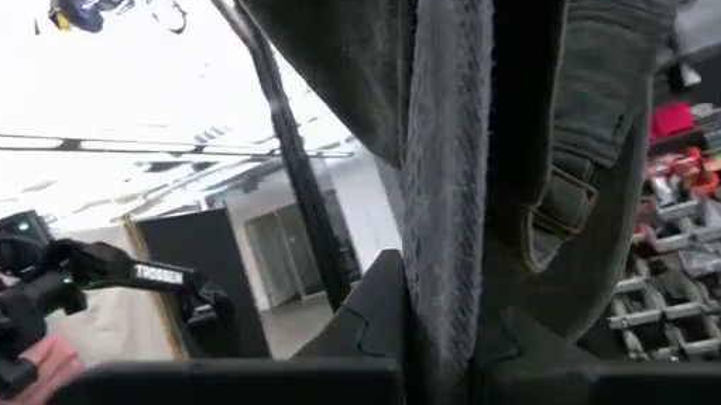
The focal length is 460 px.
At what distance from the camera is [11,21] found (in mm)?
2495

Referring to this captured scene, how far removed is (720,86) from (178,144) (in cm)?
556.6

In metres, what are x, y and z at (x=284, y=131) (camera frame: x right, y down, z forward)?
(-0.131, -0.121, 0.778)

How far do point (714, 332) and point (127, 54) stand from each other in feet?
12.476

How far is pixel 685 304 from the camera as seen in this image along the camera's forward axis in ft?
6.942

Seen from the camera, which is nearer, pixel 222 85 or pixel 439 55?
pixel 439 55

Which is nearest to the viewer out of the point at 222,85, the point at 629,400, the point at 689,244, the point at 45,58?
the point at 629,400

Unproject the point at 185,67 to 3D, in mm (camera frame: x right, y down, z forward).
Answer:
(-1417, -1098, 3650)

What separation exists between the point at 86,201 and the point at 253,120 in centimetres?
201.0

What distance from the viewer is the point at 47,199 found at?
2679mm

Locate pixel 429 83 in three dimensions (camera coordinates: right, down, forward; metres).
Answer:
(0.011, -0.018, 0.070)

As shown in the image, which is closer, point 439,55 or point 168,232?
point 439,55

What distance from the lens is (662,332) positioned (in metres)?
2.141

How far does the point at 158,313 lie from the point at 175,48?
2.071m

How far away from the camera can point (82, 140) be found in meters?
2.953

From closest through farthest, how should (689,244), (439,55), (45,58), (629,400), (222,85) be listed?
(629,400), (439,55), (689,244), (45,58), (222,85)

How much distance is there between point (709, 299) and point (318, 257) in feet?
7.016

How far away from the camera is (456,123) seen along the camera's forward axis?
0.223 feet

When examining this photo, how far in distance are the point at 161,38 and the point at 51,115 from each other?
101.8cm

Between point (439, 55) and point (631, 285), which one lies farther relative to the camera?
point (631, 285)

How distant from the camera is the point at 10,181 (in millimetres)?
2509

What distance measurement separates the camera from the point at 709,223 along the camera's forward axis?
2024 millimetres

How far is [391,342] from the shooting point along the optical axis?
0.064 m
